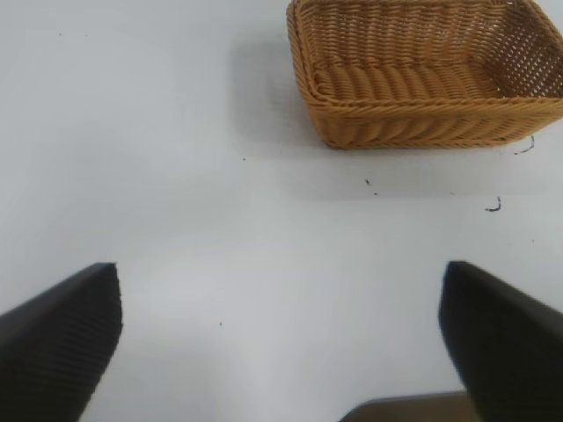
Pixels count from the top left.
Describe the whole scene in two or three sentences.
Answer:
The camera looks down at a mostly bare white surface with a few small dark marks on it. A brown woven basket with nothing inside stands at the upper right, partly cut off by the edge of the photo. Blurry dark gripper fingers reach in from the left and right sides.
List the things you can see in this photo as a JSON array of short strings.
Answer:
["brown woven basket", "white tabletop", "two dark gripper fingers"]
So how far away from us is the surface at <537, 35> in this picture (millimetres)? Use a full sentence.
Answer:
The estimated depth of the surface at <537, 35> from the camera is 442 mm.
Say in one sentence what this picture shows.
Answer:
An empty brown woven basket sits on a white tabletop, with a dark gripper finger at each side of the view.
